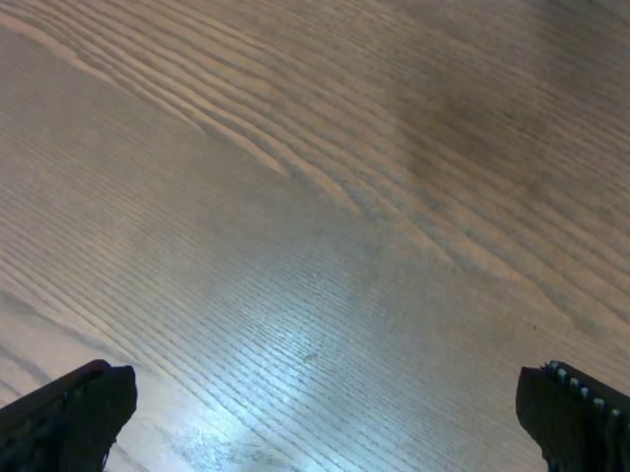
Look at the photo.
Question: How far is point 273,258 from where the picture was taken? Reply in plain English.
Answer: Point 273,258 sits about 31.6 centimeters away.

Question: From point 71,234, how far is point 273,258? Reply in plain English.
Answer: Looks like 16.8 centimeters.

Question: Depth to point 494,422, please. Reply in plain English.
Answer: Maybe 28.6 centimeters.

Question: What's the z-distance of point 83,62 from the camera? Reply in plain English.
Answer: Around 34.7 centimeters.

Question: Does point 429,310 appear closer to the camera than point 13,118 in this picture? Return a boolean.
Answer: True

Question: So how far is point 429,310 from point 599,354? Reply in plain English.
Answer: Roughly 11.4 centimeters.

